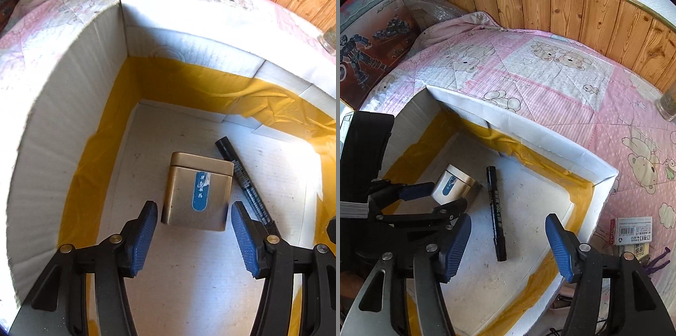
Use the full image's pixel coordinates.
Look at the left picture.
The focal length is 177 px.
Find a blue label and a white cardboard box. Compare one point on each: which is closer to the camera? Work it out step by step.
Blue label: pixel (198, 193), depth ≈ 11.9 cm
White cardboard box: pixel (53, 147), depth ≈ 5.6 cm
Compare the depths: 5.6 < 11.9
Closer: white cardboard box
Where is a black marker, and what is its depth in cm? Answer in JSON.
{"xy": [245, 181], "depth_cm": 16.9}
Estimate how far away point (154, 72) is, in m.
0.12
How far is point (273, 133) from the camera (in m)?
0.18
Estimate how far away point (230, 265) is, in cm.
15.6
